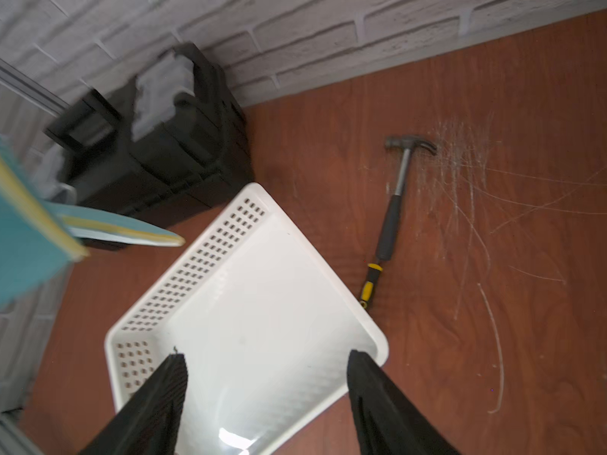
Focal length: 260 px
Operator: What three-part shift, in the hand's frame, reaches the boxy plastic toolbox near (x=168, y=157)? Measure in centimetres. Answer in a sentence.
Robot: The fingertips need to go 14.1 cm left, 0.5 cm up and 29.2 cm forward.
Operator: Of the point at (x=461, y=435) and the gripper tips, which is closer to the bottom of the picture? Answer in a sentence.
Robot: The point at (x=461, y=435) is nearer the bottom of the picture than the gripper tips.
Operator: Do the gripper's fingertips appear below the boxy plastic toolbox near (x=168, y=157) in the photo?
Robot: Yep.
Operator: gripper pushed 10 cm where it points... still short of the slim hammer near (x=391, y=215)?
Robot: Yep
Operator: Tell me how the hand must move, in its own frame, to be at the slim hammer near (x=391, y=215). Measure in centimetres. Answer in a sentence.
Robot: Measured from the fingertips in the tool frame, the slim hammer near (x=391, y=215) lies 15.6 cm right, 5.0 cm down and 23.7 cm forward.
